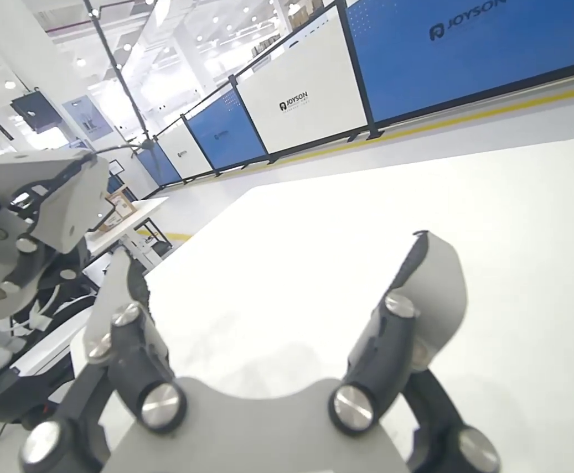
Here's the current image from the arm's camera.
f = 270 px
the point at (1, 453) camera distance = 1.27 meters
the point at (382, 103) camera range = 2.25 meters
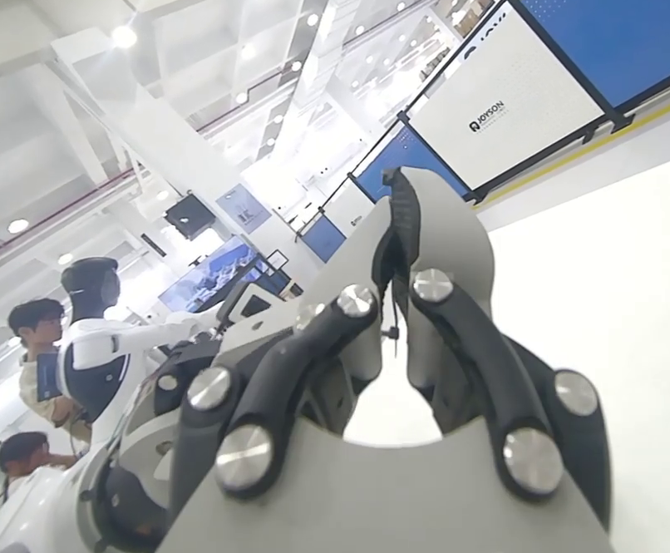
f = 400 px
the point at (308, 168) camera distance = 7.95 meters
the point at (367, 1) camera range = 7.14 meters
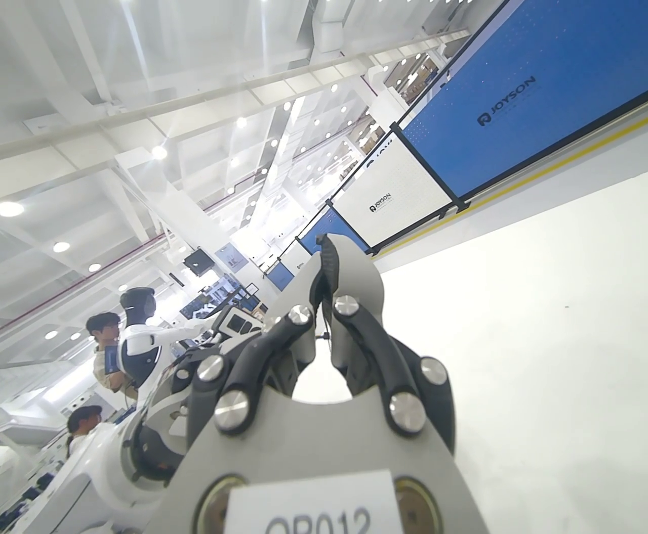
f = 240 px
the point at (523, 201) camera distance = 1.61 meters
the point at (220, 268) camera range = 5.44 meters
